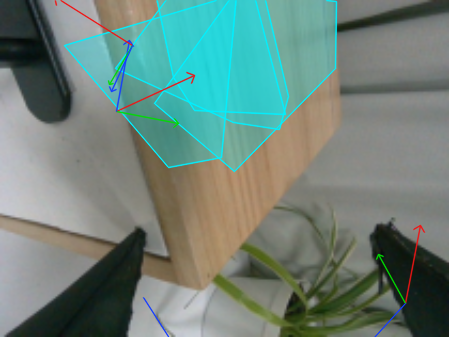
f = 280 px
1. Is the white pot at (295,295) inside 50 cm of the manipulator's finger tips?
Yes.
